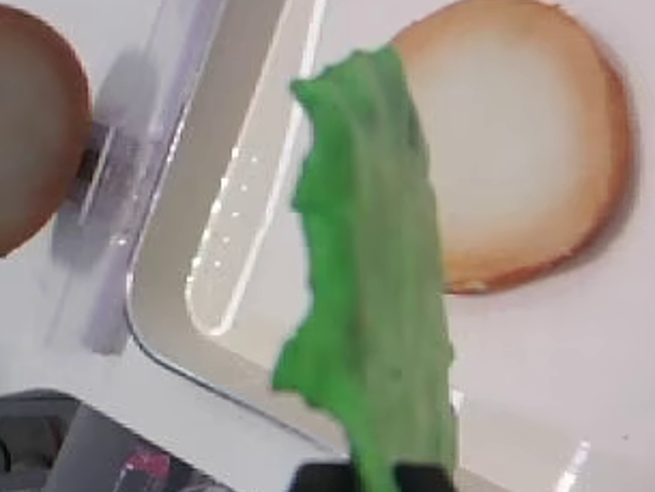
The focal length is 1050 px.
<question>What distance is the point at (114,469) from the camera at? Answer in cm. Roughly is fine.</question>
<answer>~124 cm.</answer>
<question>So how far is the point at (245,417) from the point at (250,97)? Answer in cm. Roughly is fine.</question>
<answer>~12 cm.</answer>
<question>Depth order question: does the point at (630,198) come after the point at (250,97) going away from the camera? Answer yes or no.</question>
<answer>No.</answer>
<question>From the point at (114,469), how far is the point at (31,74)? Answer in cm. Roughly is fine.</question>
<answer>~92 cm.</answer>
